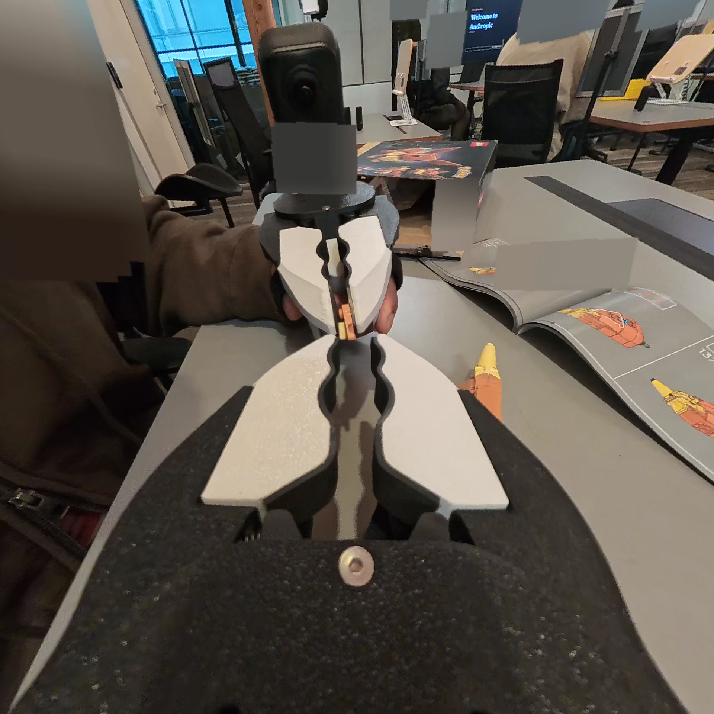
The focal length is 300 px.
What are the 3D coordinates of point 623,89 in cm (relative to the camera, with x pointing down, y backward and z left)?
(-130.5, -146.3, -130.2)

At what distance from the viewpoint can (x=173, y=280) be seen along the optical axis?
1.031 ft

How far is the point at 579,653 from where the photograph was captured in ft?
0.14

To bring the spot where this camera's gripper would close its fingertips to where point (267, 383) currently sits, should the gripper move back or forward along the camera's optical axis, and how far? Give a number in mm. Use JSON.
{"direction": "back", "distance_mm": 48}

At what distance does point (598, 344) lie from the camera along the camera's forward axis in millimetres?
240

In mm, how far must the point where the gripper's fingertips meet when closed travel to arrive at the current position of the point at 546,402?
178

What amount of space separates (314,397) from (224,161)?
5.13m

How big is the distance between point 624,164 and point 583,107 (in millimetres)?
2509

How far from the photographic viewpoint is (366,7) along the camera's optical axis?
4.91 meters

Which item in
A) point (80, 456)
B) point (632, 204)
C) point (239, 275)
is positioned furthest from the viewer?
point (632, 204)

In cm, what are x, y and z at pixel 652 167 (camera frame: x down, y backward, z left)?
(-200.8, -316.8, -312.9)

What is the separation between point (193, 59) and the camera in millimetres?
4272

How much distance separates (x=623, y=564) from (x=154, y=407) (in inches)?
15.98

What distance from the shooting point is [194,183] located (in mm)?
417

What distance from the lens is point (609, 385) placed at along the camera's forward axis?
0.22 meters

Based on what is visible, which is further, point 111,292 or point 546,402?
point 111,292

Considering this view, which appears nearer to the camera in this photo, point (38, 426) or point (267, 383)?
point (267, 383)

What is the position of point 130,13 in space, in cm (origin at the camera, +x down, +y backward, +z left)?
(-310.7, -270.7, 204.8)

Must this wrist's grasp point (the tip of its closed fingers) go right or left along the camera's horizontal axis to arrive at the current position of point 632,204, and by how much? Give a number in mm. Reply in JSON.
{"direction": "right", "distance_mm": 452}

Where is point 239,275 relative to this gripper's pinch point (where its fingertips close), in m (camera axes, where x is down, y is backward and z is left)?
(-0.074, -0.158, 0.118)

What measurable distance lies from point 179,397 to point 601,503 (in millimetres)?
319

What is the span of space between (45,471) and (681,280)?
606 millimetres

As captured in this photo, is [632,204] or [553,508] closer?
[553,508]

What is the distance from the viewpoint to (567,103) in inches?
65.71

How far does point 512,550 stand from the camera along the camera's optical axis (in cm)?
5.6

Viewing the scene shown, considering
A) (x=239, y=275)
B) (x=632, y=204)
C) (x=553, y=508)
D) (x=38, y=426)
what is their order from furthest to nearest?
(x=632, y=204)
(x=239, y=275)
(x=38, y=426)
(x=553, y=508)

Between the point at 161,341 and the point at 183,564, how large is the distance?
1.489 ft
